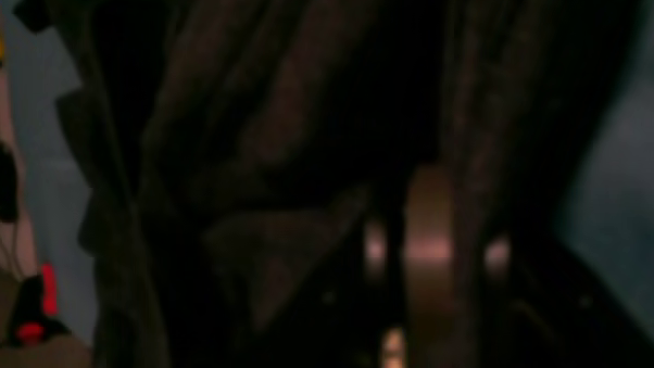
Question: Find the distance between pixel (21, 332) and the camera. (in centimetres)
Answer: 71.9 centimetres

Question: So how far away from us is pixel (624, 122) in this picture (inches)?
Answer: 3.8 inches

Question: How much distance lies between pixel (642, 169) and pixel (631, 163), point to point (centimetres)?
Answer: 0.2 centimetres

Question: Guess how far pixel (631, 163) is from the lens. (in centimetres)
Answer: 9.6 centimetres

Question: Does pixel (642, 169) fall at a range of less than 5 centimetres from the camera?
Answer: no

